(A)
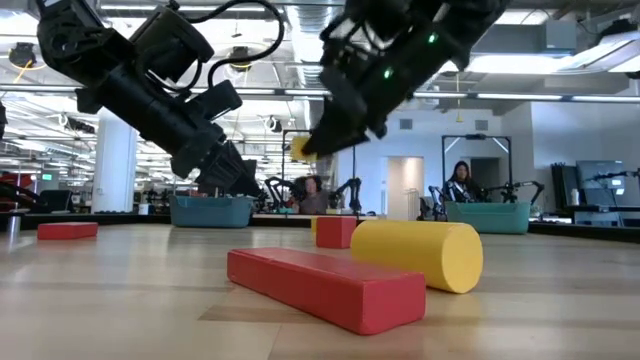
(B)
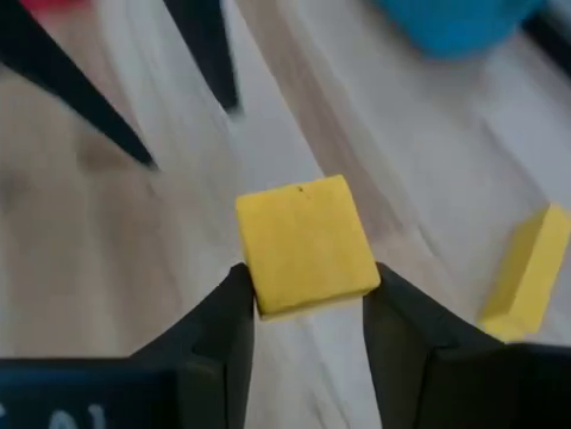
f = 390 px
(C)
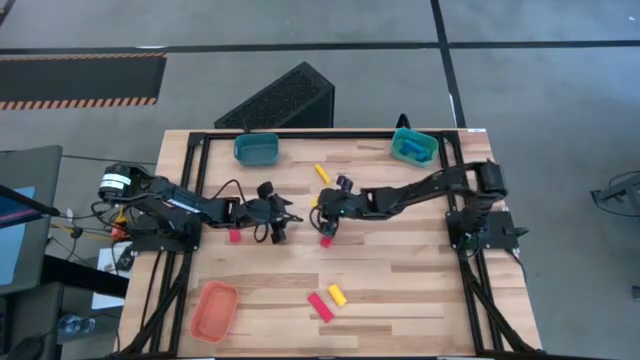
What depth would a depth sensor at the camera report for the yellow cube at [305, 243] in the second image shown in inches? 3.8
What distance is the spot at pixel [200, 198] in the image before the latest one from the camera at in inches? 8.2
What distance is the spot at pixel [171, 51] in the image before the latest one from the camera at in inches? 10.2
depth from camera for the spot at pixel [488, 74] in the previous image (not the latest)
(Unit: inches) 11.7
